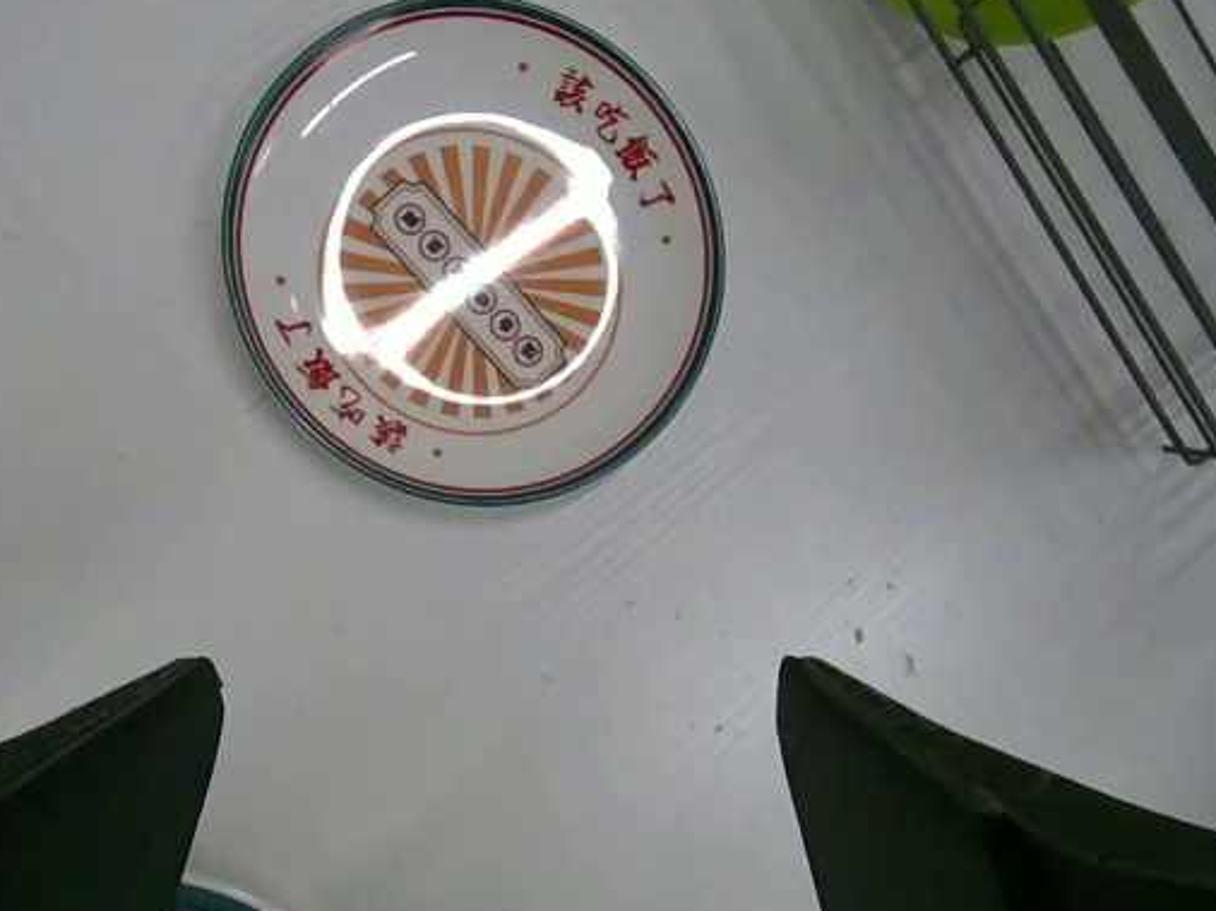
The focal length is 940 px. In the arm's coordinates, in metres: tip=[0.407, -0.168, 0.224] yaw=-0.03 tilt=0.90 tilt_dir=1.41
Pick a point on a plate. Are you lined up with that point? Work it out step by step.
Plate: at (477, 239)
Spot straight below the gripper: (419, 621)
Error right in the picture ~ 0.021 m
Error up in the picture ~ 0.141 m
Picture right, in the arm's axes = (cos(yaw), sin(yaw)) = (cos(-0.03), sin(-0.03)) = (1.000, -0.030)
Picture up, in the arm's axes = (-sin(yaw), cos(yaw)) = (0.030, 1.000)
Move = error right * picture right + error up * picture up = 0.021 * (1.000, -0.030) + 0.141 * (0.030, 1.000) = (0.025, 0.140) m
New position = tip + move = (0.407, -0.168) + (0.025, 0.140) = (0.432, -0.028) m
Length of the move = sqrt(0.025**2 + 0.140**2) = 0.142 m
Lined up (within 0.02 m)? 0.142 >= 0.02, so no
